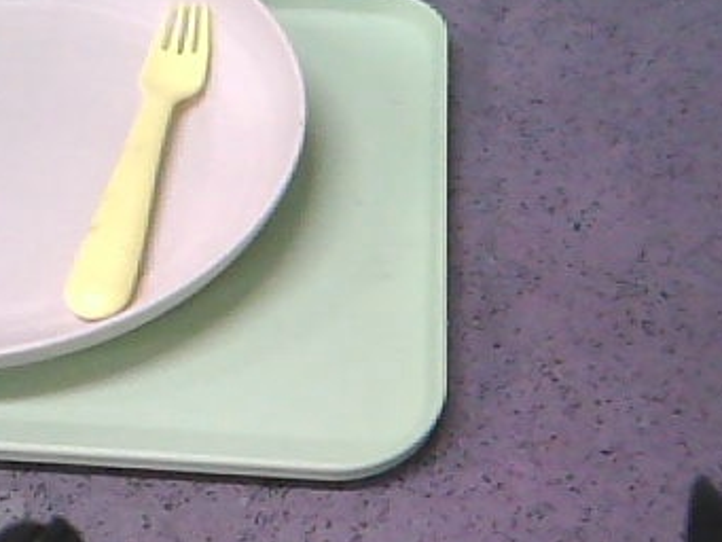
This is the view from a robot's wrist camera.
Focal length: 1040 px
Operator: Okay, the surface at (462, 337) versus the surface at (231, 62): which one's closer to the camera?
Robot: the surface at (462, 337)
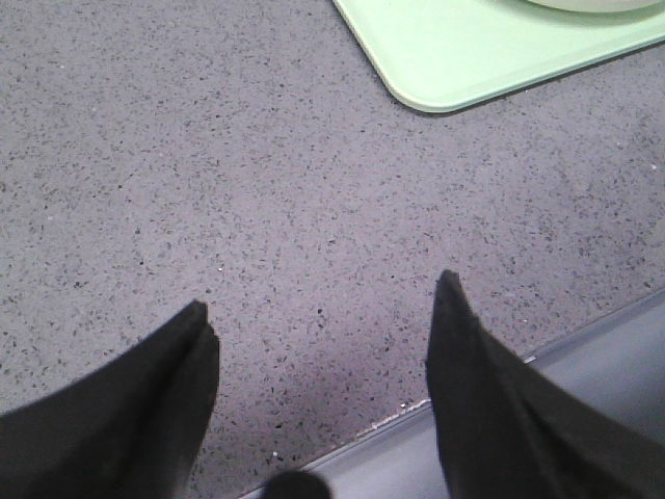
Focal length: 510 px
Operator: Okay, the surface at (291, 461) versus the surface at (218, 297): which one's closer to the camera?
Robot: the surface at (291, 461)
